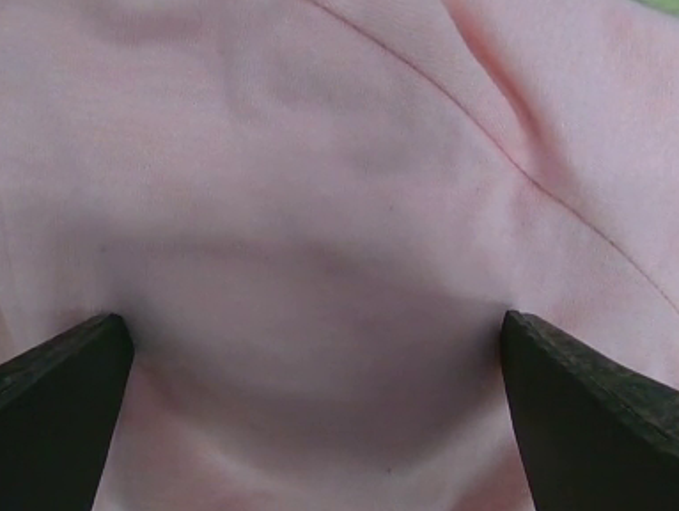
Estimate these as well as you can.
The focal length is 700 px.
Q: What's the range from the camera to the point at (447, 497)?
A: Looks like 16.5 cm.
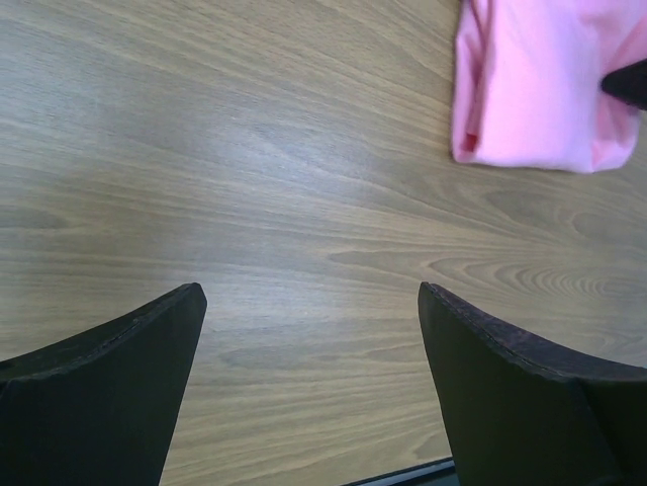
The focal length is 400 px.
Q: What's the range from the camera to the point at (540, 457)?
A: Looks like 7.0 cm.
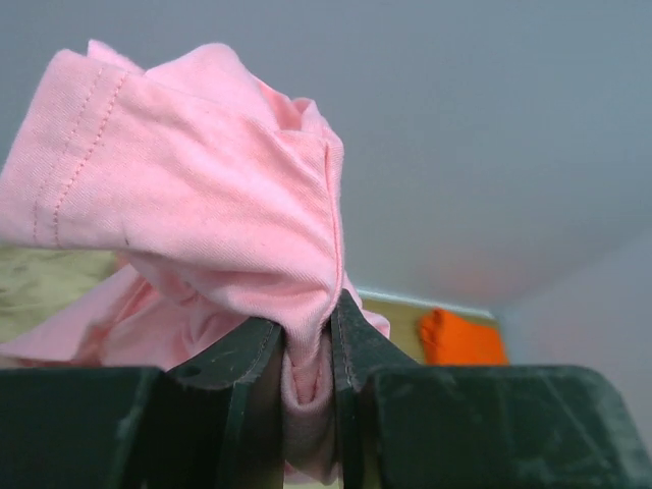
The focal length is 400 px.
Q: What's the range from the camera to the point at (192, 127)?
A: Looks like 10.3 cm.
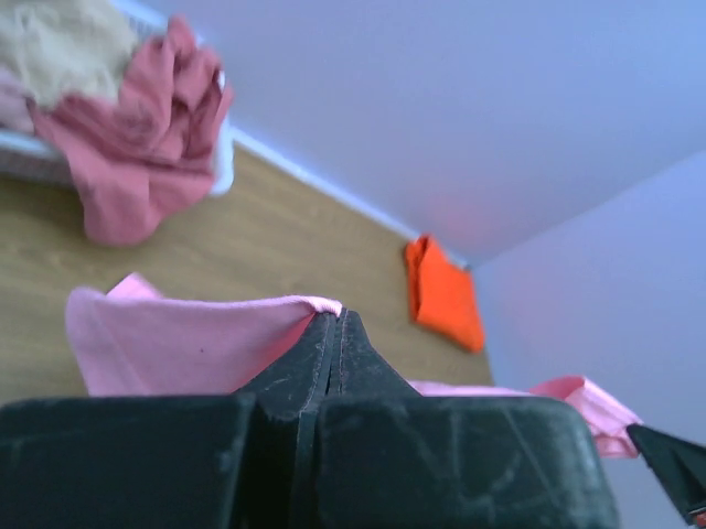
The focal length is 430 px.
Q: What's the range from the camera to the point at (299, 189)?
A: Looks like 77.6 cm.
